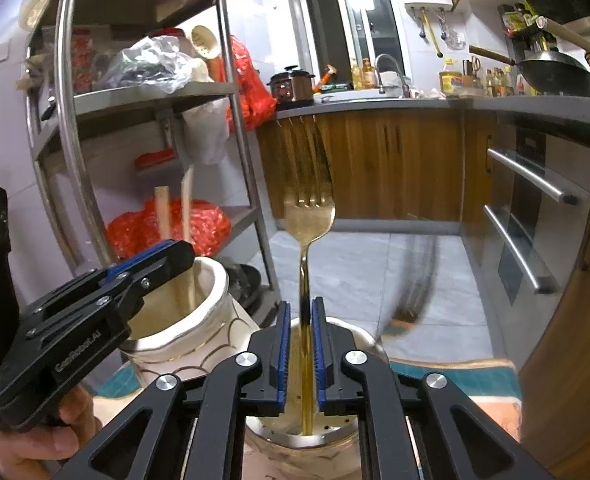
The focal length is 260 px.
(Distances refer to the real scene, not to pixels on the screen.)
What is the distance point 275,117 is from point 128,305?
151.7 cm

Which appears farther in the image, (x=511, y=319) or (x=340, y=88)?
(x=340, y=88)

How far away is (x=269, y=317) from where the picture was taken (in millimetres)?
976

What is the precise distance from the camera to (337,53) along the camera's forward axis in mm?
1670

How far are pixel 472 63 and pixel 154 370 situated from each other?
6.516ft

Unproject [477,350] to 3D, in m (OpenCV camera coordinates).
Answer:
(0.639, 0.386, 0.691)

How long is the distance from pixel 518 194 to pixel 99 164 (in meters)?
1.29

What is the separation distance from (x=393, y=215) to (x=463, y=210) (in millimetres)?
429

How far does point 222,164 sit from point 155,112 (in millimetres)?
485

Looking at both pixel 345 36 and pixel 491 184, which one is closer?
pixel 491 184

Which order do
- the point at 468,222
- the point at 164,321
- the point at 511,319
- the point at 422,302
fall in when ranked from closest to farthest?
1. the point at 164,321
2. the point at 511,319
3. the point at 422,302
4. the point at 468,222

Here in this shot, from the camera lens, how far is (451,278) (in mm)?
1051

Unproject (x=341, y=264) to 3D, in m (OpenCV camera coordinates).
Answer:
(0.240, 0.125, 1.337)

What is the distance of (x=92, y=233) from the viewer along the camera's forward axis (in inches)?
14.59

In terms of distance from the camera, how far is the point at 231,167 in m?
1.32

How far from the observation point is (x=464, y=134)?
3.552 ft

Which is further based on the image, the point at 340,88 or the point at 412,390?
the point at 340,88

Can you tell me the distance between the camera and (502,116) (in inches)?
22.55

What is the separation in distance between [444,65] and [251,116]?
1.38 metres

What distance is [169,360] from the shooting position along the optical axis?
10.9 centimetres

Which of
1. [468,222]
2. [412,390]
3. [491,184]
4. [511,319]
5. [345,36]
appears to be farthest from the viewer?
[345,36]

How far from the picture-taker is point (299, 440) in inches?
3.36

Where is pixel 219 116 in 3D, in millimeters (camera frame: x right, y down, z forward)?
(-272, -440, 832)
